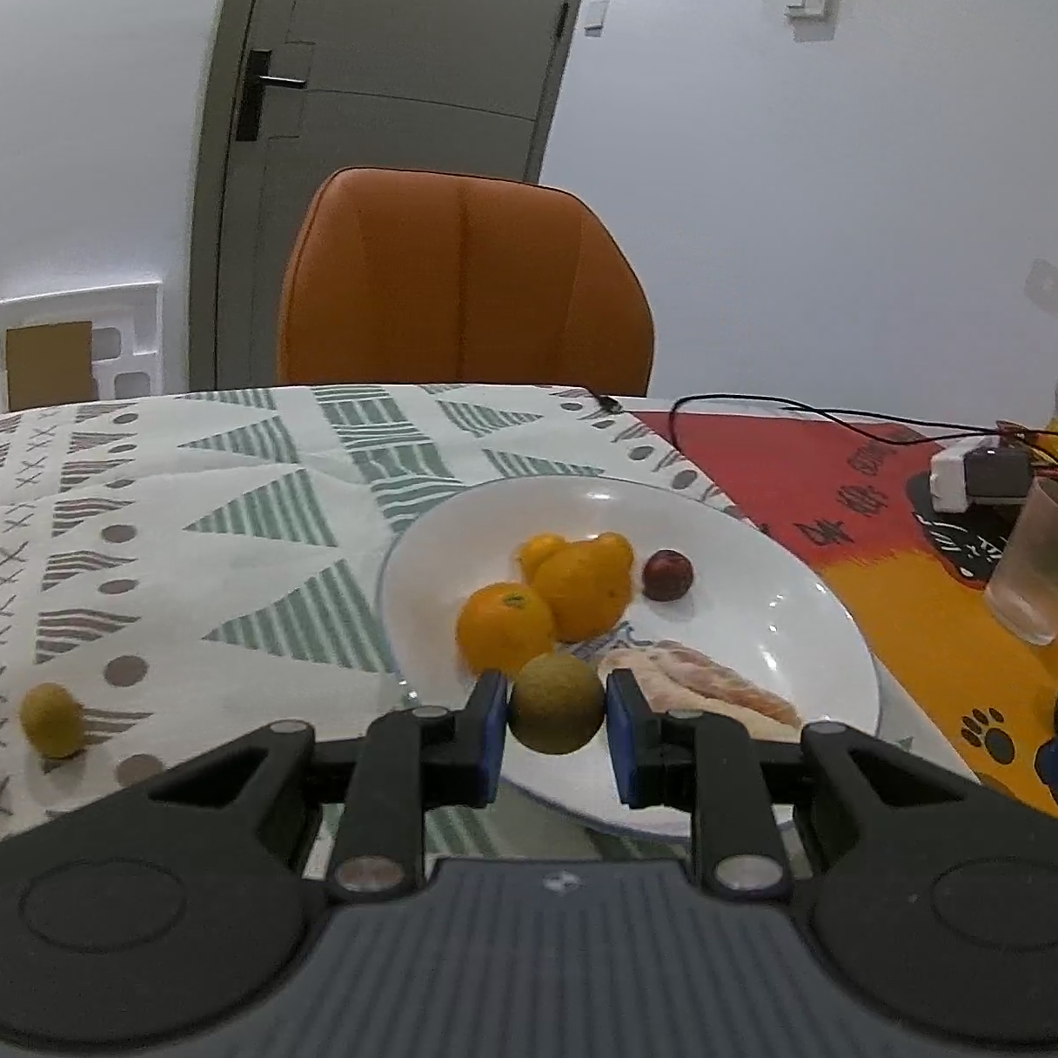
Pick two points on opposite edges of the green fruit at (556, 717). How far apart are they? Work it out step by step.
True span ≈ 2.2 cm
Opposite edges: (556, 652), (556, 753)
Span in the image = 753 - 652 = 101 px
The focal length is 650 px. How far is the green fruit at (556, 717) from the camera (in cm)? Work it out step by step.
Depth = focal length * true span / span in the image = 650 * 2.2 / 101 = 14.2 cm
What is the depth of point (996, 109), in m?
0.56
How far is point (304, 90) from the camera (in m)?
1.17
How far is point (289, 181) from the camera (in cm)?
128.9
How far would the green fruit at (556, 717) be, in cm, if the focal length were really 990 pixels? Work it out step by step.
Depth = focal length * true span / span in the image = 990 * 2.2 / 101 = 21.6 cm
